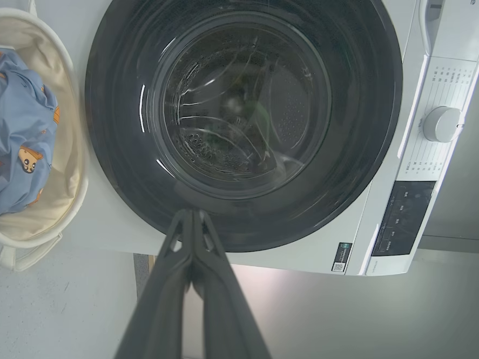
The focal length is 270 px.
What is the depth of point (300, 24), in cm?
39.6
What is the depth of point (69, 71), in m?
0.441
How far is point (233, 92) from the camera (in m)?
0.470
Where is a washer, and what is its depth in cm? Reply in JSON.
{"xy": [255, 96], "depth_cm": 46.4}
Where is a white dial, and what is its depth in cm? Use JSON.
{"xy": [442, 120], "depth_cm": 41.3}
